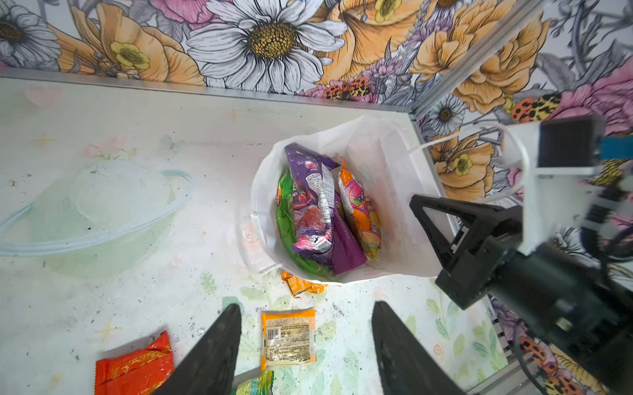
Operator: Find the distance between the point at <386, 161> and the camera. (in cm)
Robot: 29.1
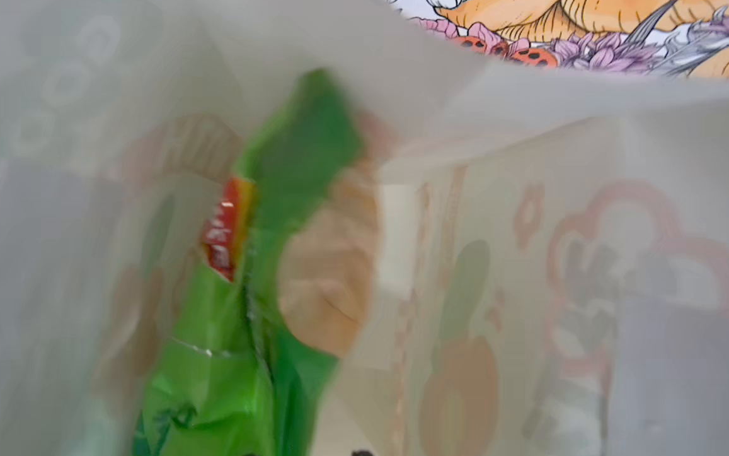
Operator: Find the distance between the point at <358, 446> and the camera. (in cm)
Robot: 32.1
